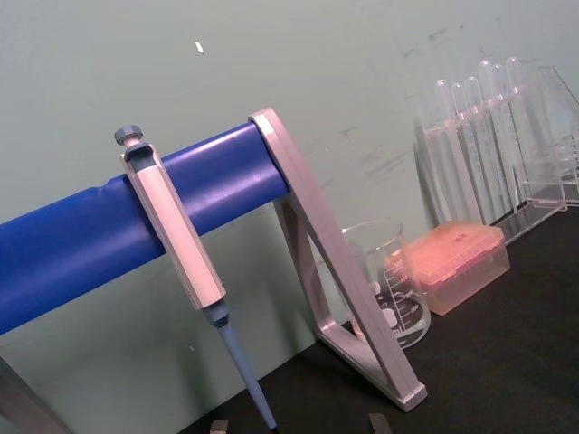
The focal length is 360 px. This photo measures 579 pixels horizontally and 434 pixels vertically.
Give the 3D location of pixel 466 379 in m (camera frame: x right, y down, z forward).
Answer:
(0.174, 0.167, 0.351)

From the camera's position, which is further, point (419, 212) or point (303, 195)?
point (419, 212)

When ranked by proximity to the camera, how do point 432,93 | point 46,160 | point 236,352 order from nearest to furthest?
1. point 236,352
2. point 46,160
3. point 432,93

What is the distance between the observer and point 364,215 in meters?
0.53

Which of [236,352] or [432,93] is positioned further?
[432,93]

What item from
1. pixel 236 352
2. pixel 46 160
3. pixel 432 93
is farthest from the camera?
pixel 432 93

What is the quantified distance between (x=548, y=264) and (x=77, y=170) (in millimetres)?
589

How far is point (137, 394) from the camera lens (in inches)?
16.59

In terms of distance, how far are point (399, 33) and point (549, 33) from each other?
346 millimetres

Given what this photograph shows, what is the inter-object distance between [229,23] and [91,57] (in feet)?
0.54

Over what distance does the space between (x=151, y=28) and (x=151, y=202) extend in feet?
0.91

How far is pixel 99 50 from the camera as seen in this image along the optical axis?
15.34 inches

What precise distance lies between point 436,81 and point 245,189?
43.7cm

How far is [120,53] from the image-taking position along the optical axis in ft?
1.30

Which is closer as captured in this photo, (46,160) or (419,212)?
(46,160)

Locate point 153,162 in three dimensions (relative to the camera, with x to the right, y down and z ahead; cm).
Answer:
(-9.2, -3.3, 23.7)

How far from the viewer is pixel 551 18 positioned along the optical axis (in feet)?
2.15

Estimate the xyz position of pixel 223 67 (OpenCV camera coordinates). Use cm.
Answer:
(-8.5, -18.0, 44.3)

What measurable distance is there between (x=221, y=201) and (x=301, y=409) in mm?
268

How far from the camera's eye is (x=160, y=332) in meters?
0.43

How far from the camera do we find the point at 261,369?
1.572 ft

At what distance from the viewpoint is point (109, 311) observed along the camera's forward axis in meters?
0.40

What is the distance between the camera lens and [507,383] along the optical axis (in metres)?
0.33
